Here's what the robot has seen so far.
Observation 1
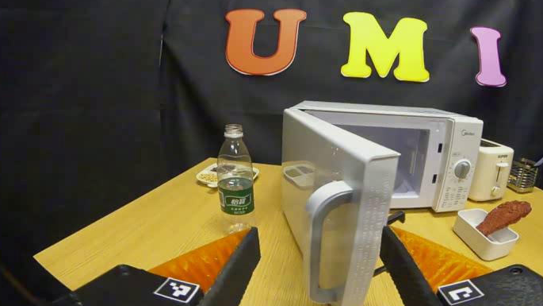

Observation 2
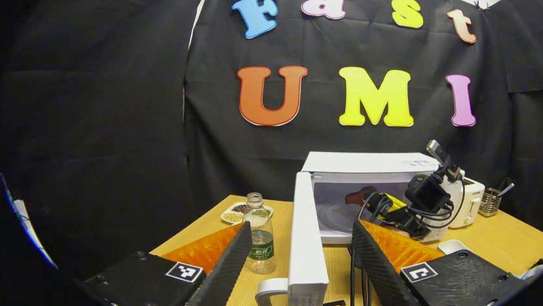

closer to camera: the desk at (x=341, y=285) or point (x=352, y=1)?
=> The desk at (x=341, y=285) is closest.
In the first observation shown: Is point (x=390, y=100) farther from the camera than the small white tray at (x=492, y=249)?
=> yep
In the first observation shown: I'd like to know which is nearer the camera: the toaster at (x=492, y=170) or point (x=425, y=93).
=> The toaster at (x=492, y=170), by the look of it.
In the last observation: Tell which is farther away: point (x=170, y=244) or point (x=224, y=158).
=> The farther one is point (x=224, y=158).
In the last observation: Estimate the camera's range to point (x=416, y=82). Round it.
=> Estimated at 27 inches.
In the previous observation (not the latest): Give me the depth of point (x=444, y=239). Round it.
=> Approximately 14 inches.
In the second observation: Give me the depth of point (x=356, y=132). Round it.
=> It's about 30 inches away.
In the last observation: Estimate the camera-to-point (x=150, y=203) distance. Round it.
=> Somewhere near 28 inches.
